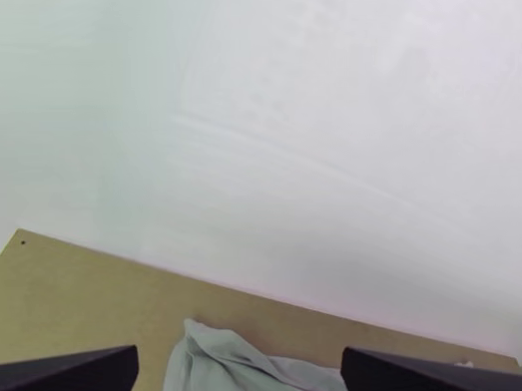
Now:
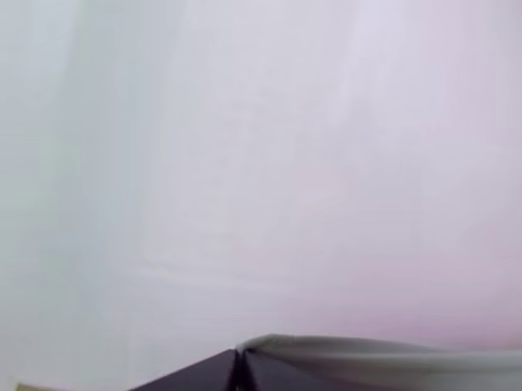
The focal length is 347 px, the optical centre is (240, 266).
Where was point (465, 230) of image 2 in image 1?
[520, 153]
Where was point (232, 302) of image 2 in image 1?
[267, 154]
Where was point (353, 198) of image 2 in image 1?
[418, 73]
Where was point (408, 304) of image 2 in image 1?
[451, 213]
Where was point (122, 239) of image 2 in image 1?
[157, 61]
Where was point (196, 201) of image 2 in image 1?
[249, 31]
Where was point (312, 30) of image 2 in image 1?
out of view
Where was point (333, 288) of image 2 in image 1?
[380, 167]
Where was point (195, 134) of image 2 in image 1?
out of view
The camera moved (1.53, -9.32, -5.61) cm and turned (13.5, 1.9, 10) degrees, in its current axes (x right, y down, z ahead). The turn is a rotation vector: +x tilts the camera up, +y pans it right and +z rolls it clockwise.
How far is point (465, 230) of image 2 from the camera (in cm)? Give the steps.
Same point in image 1: (520, 153)
Lens distortion: too large to triangulate
Depth ≈ 49.8 cm
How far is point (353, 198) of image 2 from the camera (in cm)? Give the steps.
Same point in image 1: (418, 73)
Lens distortion: too large to triangulate
Depth ≈ 44.2 cm
